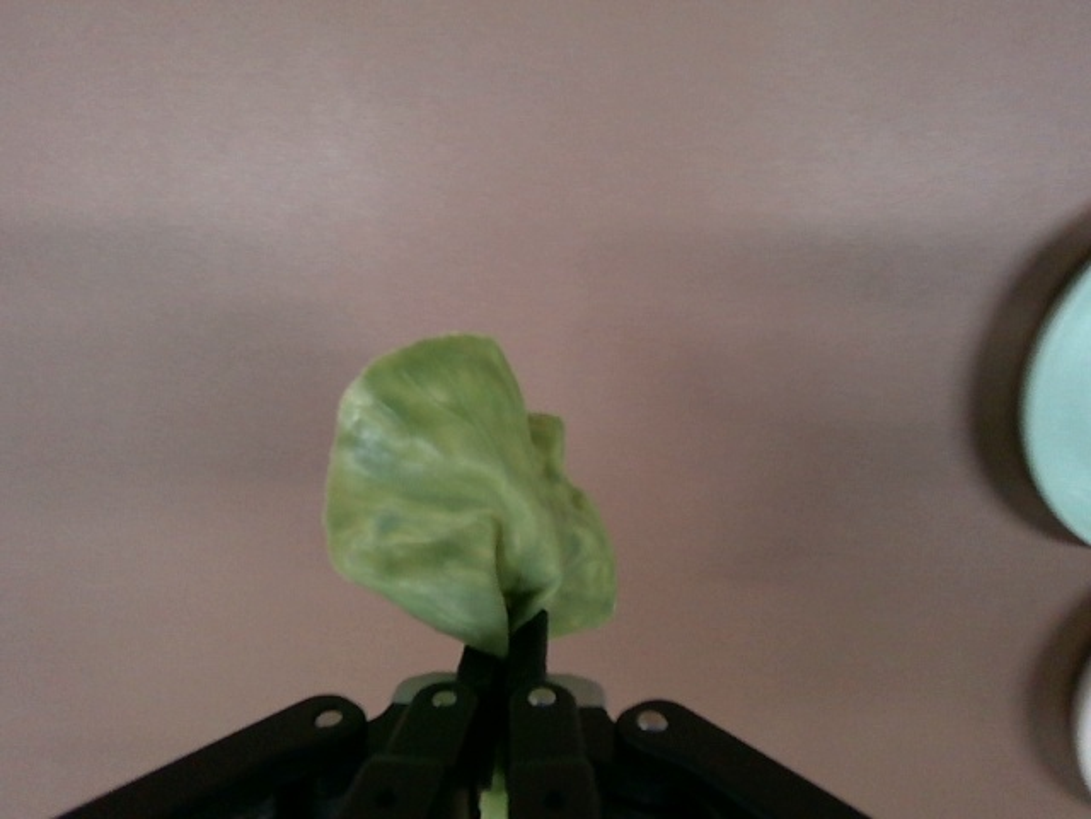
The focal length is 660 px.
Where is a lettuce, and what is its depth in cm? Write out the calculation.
Pixel: (464, 495)
Edge pixels: (328, 543), (561, 465)
Size in pixels = √((561 − 328)² + (543 − 465)²) = 246 px
True size ≈ 5.8 cm
Depth = focal length × true size ÷ size in pixels = 660 × 5.8 ÷ 246 = 15.6 cm
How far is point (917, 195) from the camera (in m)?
0.31
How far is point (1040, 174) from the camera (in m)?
0.31
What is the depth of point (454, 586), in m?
0.15
